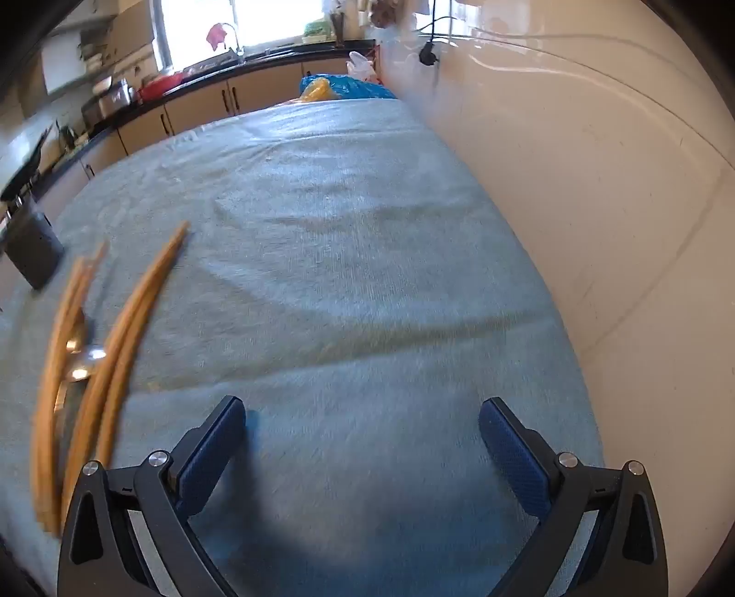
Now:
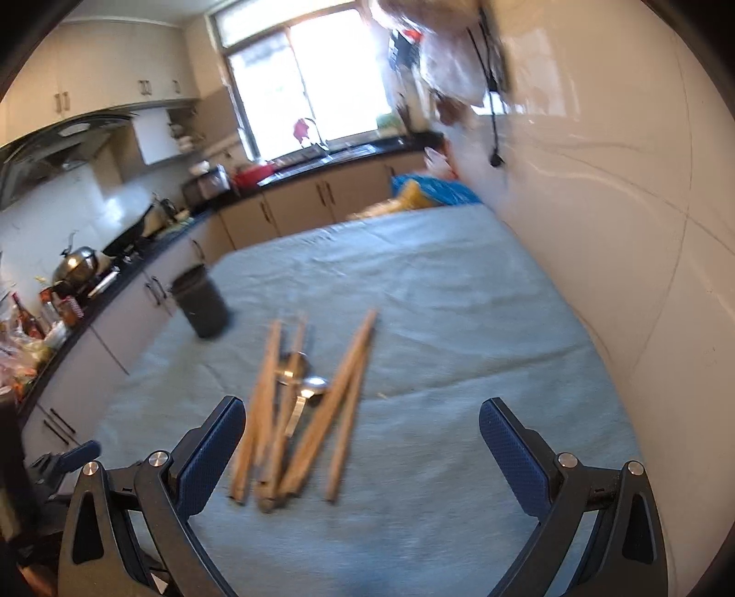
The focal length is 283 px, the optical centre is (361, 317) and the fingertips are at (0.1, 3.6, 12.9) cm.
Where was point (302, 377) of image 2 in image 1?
[83, 346]
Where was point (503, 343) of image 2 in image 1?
[386, 294]
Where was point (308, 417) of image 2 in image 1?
[76, 414]
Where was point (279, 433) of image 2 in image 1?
[50, 436]
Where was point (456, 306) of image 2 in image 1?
[311, 217]
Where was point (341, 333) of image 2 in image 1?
[137, 269]
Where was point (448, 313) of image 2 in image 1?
[294, 230]
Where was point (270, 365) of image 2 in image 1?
[58, 327]
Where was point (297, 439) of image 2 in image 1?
[66, 449]
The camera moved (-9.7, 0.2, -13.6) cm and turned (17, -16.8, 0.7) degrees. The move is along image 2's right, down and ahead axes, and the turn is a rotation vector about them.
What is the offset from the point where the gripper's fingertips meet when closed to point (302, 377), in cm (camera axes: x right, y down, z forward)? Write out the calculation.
Same point in image 1: (83, 346)
Lens distortion: too large to triangulate
Depth ≈ 31.2 cm
Right of the camera ≈ -6.7 cm
Down from the camera ≈ 6.9 cm
Offset = (right, down, depth) − fingertips = (-6.7, 6.9, 31.2) − (0.1, 3.6, 12.9) = (-6.8, 3.3, 18.3) cm
Between the fingers? no
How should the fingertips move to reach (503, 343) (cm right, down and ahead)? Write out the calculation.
Same point in image 1: (386, 294)
Lens distortion: too large to triangulate
Depth ≈ 27.9 cm
Right of the camera ≈ 15.4 cm
Down from the camera ≈ 2.9 cm
Offset = (right, down, depth) − fingertips = (15.4, 2.9, 27.9) − (0.1, 3.6, 12.9) = (15.3, -0.7, 15.0) cm
Between the fingers? no
